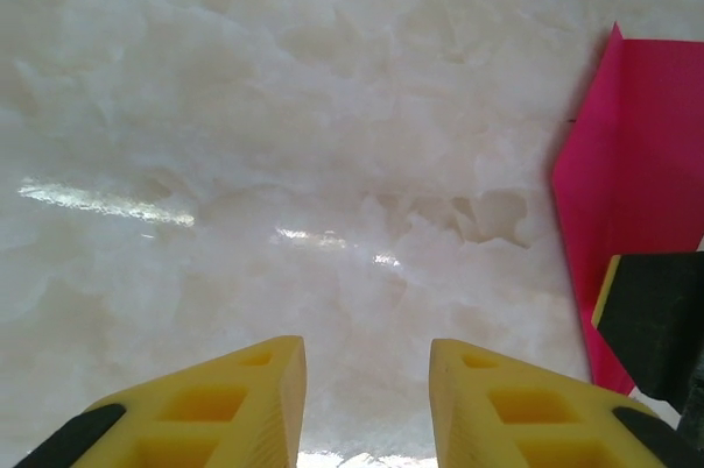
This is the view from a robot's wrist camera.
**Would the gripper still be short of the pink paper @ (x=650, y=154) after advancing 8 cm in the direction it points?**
yes

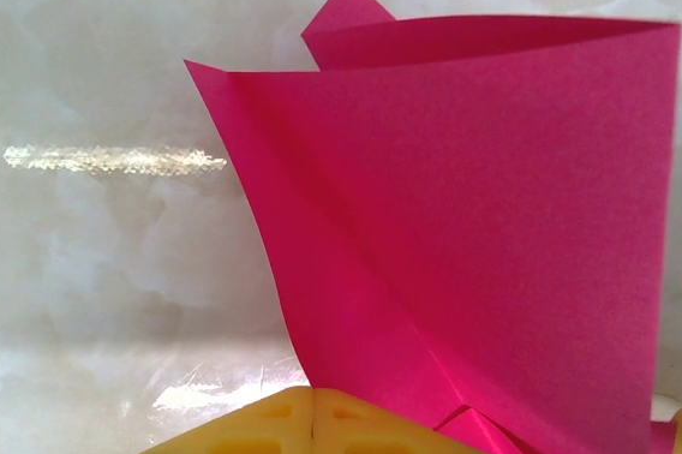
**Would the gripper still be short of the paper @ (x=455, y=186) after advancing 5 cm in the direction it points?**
no

